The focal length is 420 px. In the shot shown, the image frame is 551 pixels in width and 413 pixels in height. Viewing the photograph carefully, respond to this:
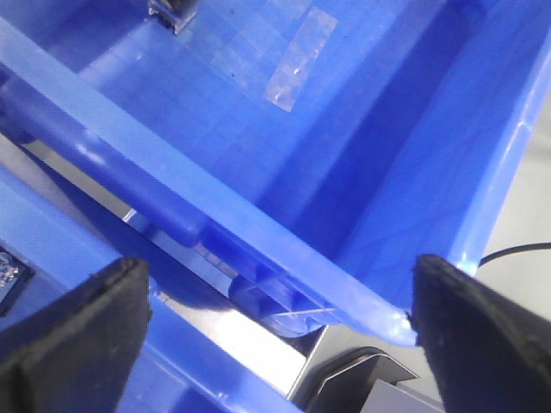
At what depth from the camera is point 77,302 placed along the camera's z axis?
3.16 inches

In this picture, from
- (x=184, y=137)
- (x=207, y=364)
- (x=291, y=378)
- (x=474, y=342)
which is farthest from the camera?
(x=184, y=137)

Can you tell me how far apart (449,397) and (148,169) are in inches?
5.42

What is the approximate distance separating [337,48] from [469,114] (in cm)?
17.3

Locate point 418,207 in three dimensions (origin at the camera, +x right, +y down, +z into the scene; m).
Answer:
(0.091, 0.013, 0.269)

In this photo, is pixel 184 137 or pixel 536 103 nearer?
pixel 536 103

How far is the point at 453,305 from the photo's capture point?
8.8 cm

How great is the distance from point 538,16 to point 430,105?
0.128 metres

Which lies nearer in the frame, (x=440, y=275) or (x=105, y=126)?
(x=440, y=275)

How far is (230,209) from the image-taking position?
17.9 centimetres

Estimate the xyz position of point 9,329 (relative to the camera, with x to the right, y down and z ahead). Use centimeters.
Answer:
(-4.5, 2.4, 7.2)

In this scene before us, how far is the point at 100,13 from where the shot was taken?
0.362 metres

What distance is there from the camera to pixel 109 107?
181 mm

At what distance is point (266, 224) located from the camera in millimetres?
179

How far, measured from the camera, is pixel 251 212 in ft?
0.589

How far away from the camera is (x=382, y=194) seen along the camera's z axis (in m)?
0.366

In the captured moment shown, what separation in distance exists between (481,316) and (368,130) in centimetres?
34.3

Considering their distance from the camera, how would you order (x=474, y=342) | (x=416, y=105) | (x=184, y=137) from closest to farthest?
(x=474, y=342) < (x=184, y=137) < (x=416, y=105)

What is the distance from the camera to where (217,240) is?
8.30 inches

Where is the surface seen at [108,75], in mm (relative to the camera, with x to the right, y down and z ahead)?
(-137, -91, 347)

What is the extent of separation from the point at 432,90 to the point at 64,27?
1.153 feet

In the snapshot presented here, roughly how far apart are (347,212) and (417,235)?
13.0 cm

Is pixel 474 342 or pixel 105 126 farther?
pixel 105 126
